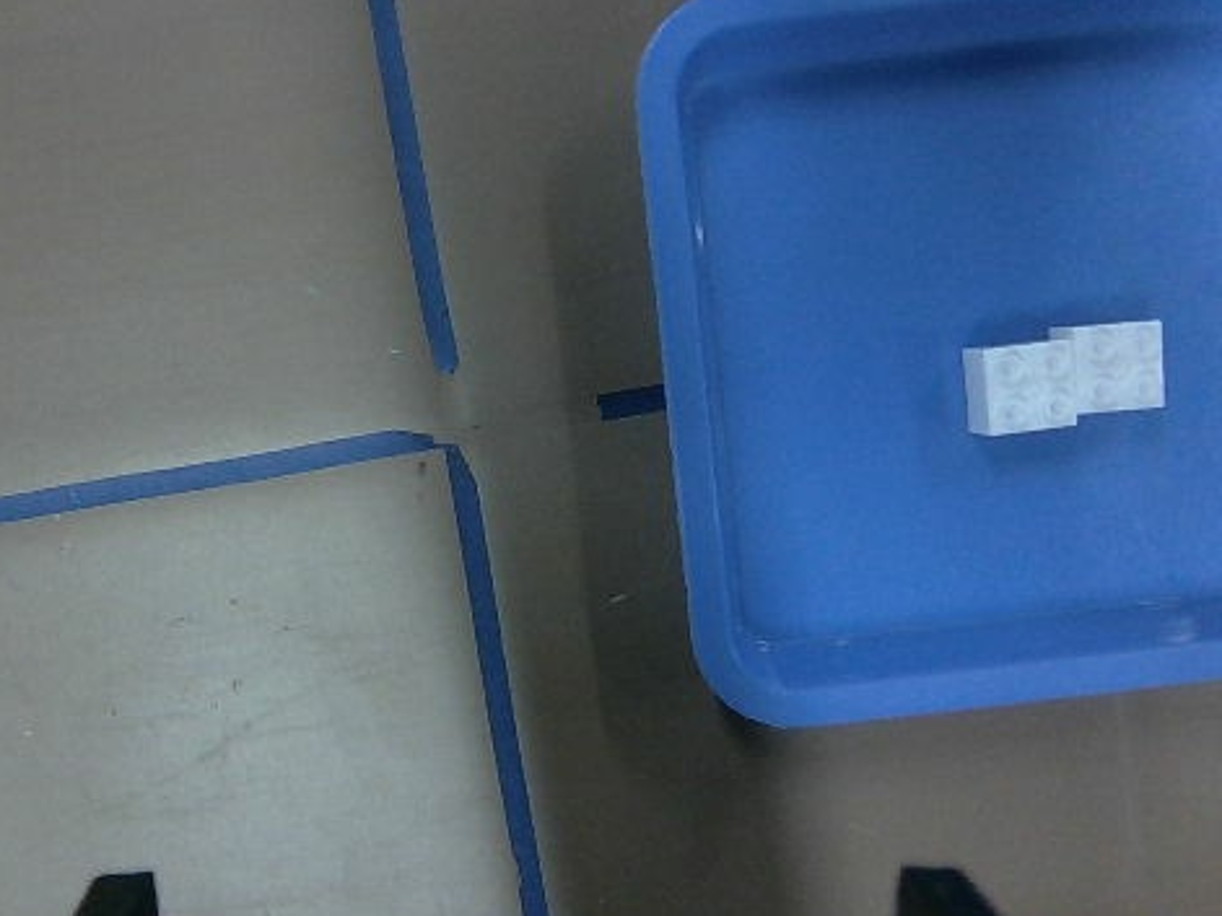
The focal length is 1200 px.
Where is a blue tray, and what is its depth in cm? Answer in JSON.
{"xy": [909, 167], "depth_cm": 45.5}
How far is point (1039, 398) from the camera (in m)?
0.441
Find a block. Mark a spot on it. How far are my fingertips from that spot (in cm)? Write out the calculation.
Where the fingertips would meet: at (533, 881), depth ~ 16.0 cm
Block: at (1018, 387), depth ~ 44.1 cm
Ahead = object depth - fingertip depth = 44.1 - 16.0 = 28.1 cm
Right of the fingertips ~ 19.9 cm
Down from the fingertips ~ -7.9 cm
Straight-line distance = sqrt(ahead**2 + right**2 + down**2) = sqrt(28.1**2 + 19.9**2 + (-7.9)**2) = 35.3 cm
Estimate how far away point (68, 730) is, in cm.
47.9
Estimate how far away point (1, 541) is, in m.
0.474
